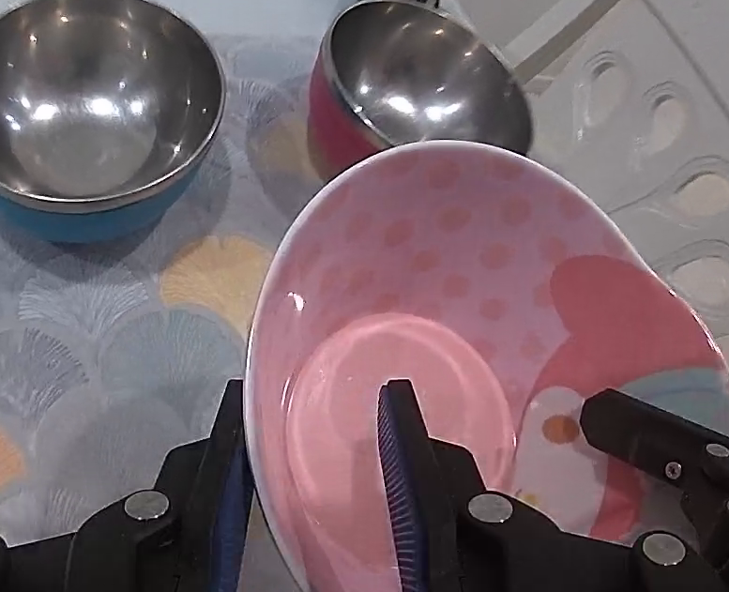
Are the camera and point (576,150) less than 300 mm apart? Return a boolean.
False
Which one's nearer, point (289,284) or point (541,87)?
point (289,284)
How much distance lies between point (289,284) and point (541,87), point to point (mm)? Number only.
440
what depth is point (417,429) at
(in mm) Number only.
105
